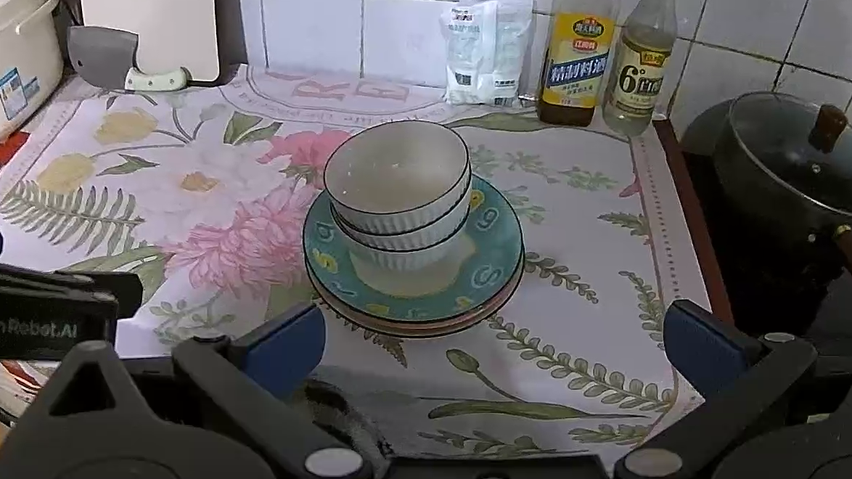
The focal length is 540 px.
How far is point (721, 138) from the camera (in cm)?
62.1
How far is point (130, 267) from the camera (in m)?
0.457
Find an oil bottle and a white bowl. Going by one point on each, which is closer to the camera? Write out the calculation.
Oil bottle: pixel (584, 7), depth ≈ 62.5 cm
White bowl: pixel (395, 177), depth ≈ 43.6 cm
Depths: 43.6 < 62.5
Answer: white bowl
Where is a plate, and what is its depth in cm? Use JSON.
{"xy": [484, 259], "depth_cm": 49.8}
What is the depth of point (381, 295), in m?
0.455
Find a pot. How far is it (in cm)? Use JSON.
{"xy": [802, 174], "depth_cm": 55.5}
